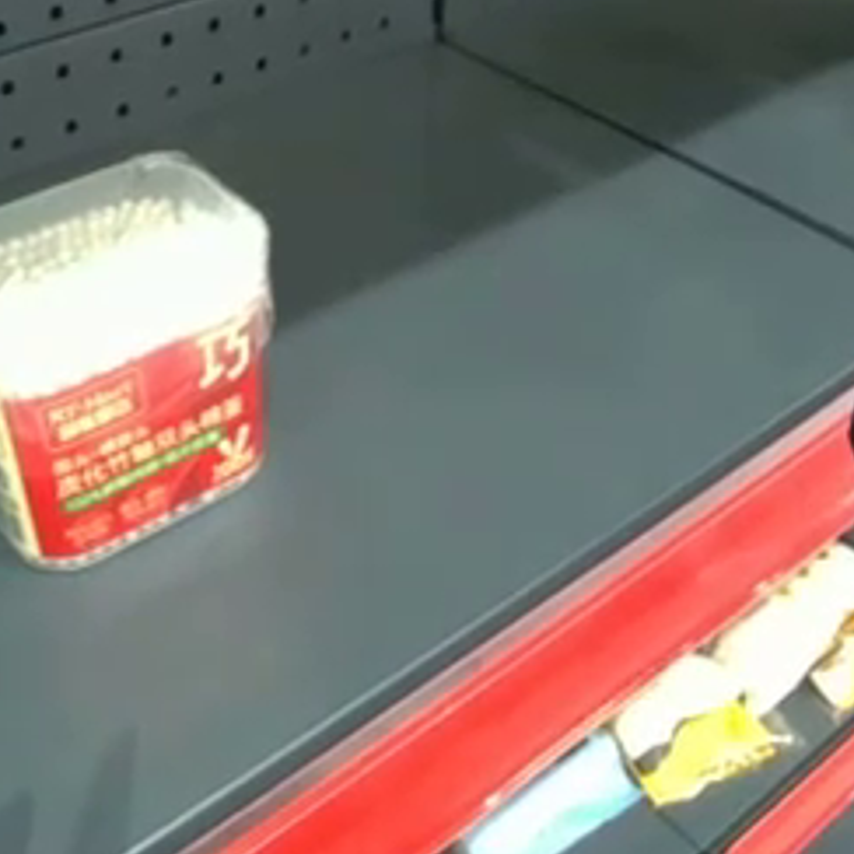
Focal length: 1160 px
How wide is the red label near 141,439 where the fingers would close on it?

About 7.2 centimeters

